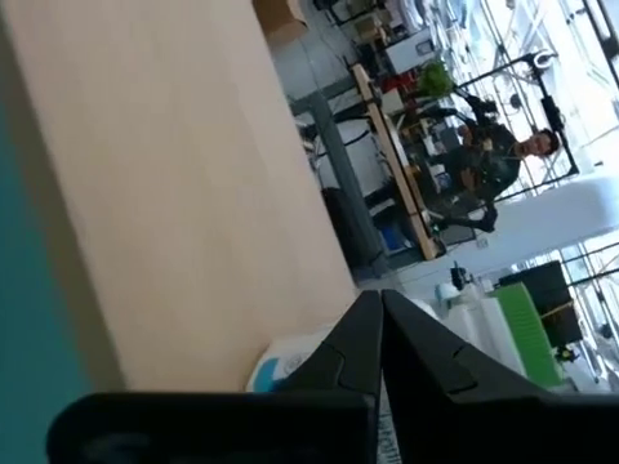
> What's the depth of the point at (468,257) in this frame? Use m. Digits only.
3.17
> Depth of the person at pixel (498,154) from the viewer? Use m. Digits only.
2.67
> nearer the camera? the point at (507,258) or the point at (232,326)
point at (232,326)
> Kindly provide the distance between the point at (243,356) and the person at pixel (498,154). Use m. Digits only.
2.88
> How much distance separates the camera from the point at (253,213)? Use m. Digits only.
0.19
